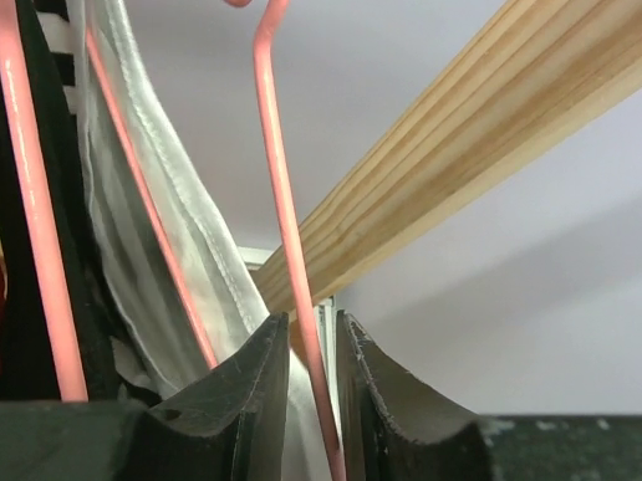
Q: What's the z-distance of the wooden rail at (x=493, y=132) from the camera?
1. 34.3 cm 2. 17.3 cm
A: 2.
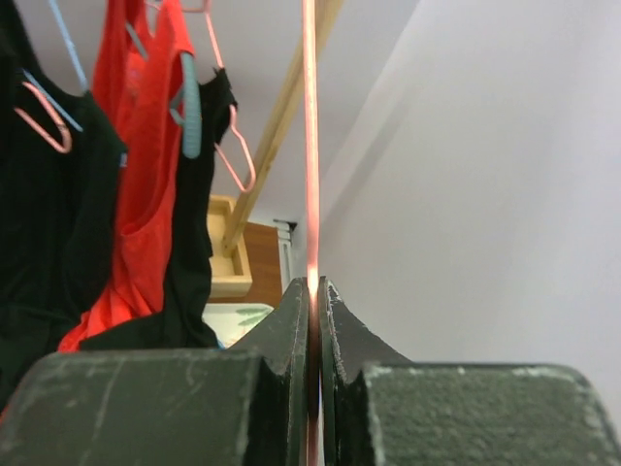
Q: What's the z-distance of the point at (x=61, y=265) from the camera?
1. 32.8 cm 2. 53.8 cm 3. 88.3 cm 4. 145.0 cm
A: 2.
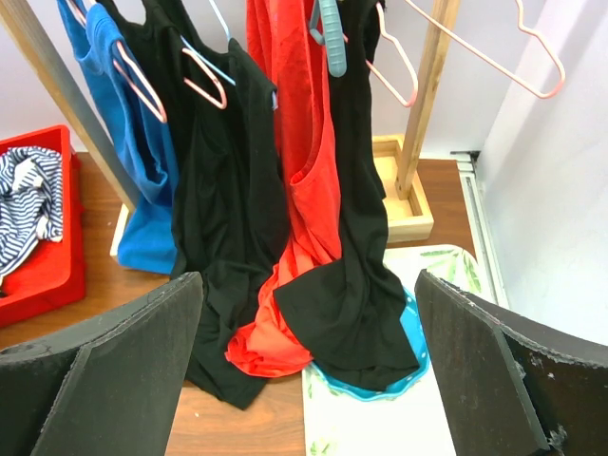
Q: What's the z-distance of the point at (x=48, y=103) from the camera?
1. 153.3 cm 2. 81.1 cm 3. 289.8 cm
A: 2.
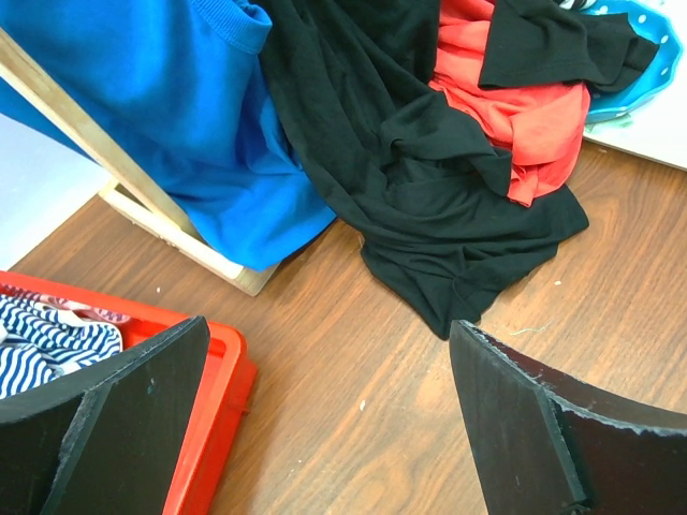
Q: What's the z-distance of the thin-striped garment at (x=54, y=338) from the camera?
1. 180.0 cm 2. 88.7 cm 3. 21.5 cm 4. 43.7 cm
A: 4.
